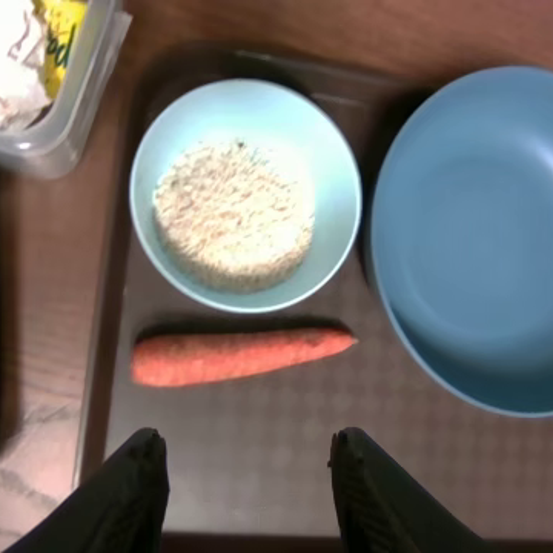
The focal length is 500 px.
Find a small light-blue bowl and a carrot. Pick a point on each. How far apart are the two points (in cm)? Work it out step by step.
Small light-blue bowl: pixel (246, 109), depth ≈ 27.4 cm
Carrot: pixel (177, 360), depth ≈ 26.6 cm
Difference in the image plane ≈ 14.1 cm
Depth difference = 27.4 - 26.6 = 0.8 cm
Distance = sqrt(difference in the image plane^2 + depth difference^2) = sqrt(14.1^2 + 0.8^2) = 14.1 cm
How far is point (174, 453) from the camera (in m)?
0.29
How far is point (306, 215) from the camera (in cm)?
29.6
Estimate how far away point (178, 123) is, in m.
0.27
